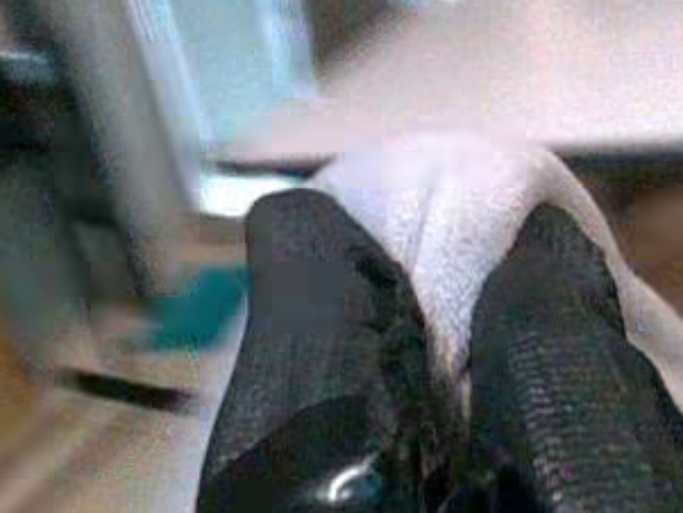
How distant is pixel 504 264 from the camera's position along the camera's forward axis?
78 mm

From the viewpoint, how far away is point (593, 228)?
0.10 meters

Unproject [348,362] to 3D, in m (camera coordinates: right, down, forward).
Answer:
(0.000, 0.007, 0.067)

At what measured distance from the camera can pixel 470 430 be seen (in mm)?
68

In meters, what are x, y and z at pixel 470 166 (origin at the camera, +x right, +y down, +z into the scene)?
(0.012, -0.009, 0.087)

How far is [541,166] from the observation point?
0.09m

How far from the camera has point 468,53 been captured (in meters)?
0.92

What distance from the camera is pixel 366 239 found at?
8.0cm

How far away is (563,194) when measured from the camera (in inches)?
3.58

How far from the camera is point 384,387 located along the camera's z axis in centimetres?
6.5

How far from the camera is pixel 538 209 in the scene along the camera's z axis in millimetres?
86
